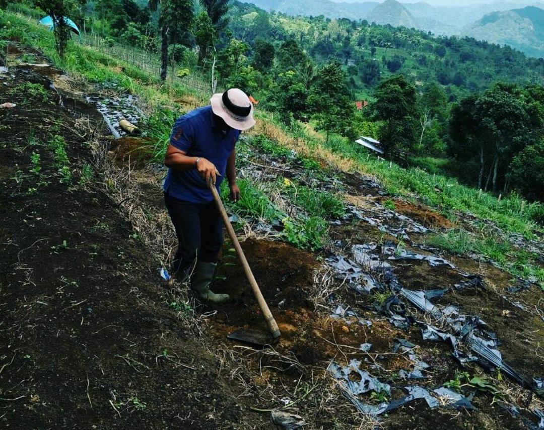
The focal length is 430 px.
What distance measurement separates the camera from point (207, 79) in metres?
31.9

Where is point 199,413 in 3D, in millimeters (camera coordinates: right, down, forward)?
(-339, 930, 1992)

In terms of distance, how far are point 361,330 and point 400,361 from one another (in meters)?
0.35

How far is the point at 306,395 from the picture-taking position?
2.43m

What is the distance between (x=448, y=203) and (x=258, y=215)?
824 centimetres

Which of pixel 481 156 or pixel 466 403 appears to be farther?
pixel 481 156

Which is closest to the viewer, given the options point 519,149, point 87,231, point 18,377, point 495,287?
point 18,377

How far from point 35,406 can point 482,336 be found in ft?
10.4

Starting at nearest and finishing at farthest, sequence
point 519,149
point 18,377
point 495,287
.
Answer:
point 18,377
point 495,287
point 519,149

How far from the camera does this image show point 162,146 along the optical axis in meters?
5.88

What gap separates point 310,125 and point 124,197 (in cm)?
2869

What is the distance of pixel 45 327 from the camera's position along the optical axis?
7.02 ft

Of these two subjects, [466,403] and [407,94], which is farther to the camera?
[407,94]

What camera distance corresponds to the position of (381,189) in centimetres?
955

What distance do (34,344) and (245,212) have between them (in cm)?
276

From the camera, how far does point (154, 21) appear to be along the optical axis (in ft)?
181

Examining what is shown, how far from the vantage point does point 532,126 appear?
27.4 meters

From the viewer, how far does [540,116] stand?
27.4 m

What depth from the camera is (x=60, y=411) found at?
1.72 meters

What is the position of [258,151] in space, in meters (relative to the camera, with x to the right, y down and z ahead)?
(-0.27, -1.29, 8.65)

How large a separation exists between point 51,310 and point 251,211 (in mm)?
2526

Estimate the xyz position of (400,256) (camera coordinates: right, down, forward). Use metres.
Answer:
(1.47, 0.48, 4.88)

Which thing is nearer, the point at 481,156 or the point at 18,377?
the point at 18,377
